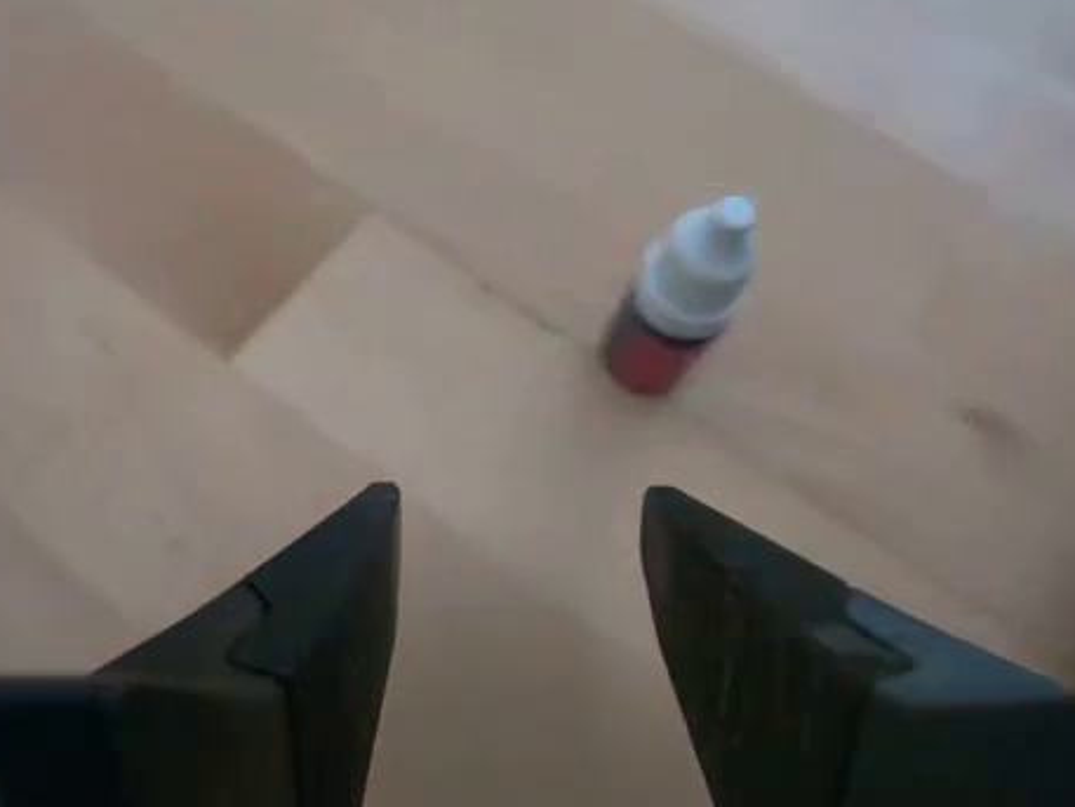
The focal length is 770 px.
When adding a border on one side to centre the white cap located at column 699, row 262, which side is left without a border, right or left?
left
In an upside-down mirrored copy of this picture, flipped only top to bottom, which half holds the white cap located at column 699, row 262: left or right?
right
